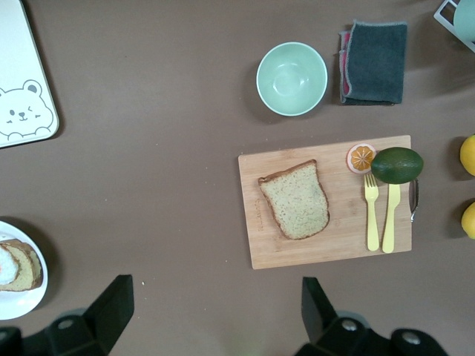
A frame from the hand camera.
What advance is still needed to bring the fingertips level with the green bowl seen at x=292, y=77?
About 0.38 m, forward only.
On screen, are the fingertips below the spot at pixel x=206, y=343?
No.
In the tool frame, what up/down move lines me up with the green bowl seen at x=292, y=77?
The gripper should go 0.20 m up.
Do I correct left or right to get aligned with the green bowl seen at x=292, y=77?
Confirmed: right.
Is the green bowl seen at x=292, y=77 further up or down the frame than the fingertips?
In the frame, the green bowl seen at x=292, y=77 appears further up.
